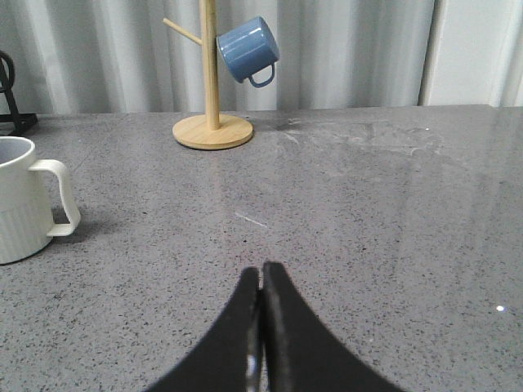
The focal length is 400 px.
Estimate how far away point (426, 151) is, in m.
0.579
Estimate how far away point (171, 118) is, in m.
0.728
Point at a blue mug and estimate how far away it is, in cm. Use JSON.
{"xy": [248, 48], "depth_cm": 53.9}
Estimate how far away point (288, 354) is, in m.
0.071
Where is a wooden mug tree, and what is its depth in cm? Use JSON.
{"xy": [213, 130], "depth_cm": 63.2}
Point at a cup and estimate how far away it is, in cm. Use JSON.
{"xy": [28, 226], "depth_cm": 36.6}
